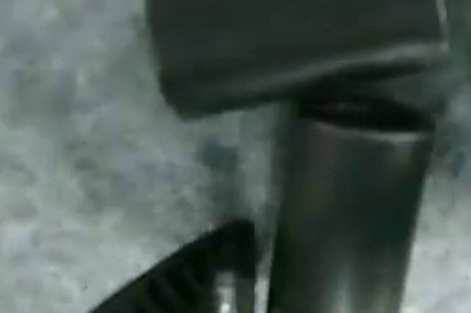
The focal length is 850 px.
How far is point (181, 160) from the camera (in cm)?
11.6
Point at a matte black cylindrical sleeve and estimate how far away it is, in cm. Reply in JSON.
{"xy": [361, 152], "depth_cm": 10.0}
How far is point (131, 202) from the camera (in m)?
0.118
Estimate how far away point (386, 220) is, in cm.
10.3
